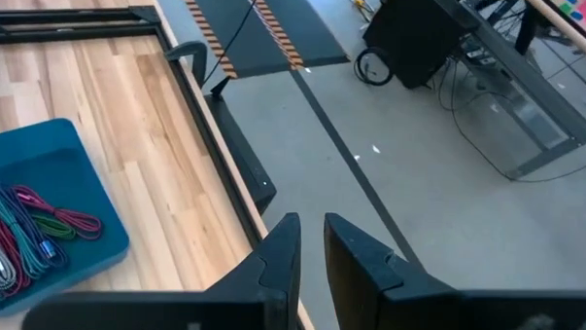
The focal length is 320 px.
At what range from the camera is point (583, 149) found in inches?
121.46

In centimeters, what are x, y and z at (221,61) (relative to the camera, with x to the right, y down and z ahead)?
(-46.5, -66.3, 203.2)

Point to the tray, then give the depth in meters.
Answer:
[45,154], 0.533 meters

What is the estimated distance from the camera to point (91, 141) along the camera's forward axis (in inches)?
22.55

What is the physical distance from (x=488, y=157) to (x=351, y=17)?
1689 millimetres

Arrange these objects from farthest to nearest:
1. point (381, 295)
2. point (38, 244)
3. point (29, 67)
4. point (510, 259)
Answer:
point (510, 259), point (29, 67), point (38, 244), point (381, 295)

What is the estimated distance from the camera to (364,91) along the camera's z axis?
2.404 meters

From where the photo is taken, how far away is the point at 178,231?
1.787ft

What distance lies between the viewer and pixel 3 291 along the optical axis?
0.415 meters

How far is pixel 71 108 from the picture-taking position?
1.941 feet

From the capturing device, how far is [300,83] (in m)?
2.201

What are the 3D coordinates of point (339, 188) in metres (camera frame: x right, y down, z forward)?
(0.268, 0.136, 1.840)

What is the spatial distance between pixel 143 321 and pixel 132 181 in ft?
1.944

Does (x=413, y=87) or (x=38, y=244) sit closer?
(x=38, y=244)

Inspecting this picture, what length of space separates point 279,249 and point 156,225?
0.523 meters

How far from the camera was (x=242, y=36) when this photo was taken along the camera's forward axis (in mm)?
2237

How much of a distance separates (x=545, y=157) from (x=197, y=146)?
8.637ft

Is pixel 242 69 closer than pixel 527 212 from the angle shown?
Yes
